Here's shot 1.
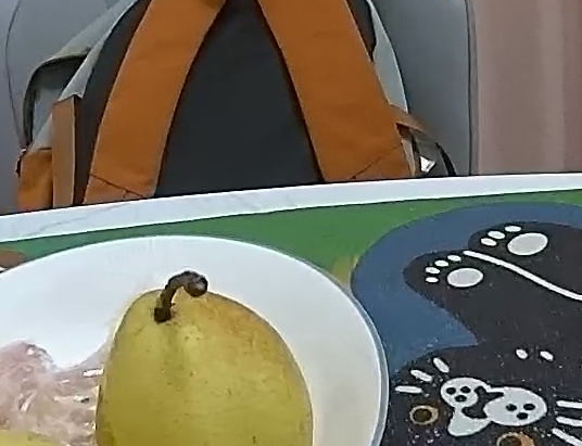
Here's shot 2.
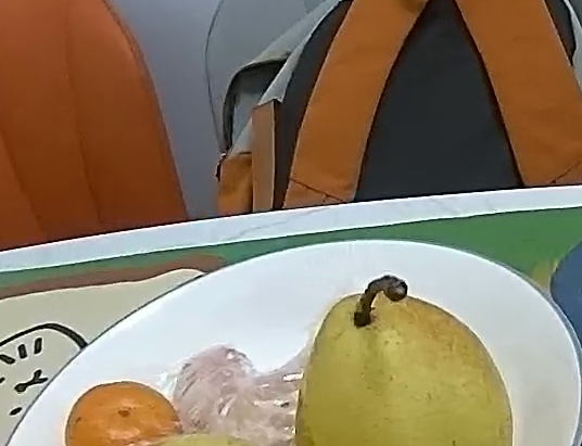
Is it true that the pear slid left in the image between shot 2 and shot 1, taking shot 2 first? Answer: Yes
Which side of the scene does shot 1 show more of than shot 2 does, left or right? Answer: Right
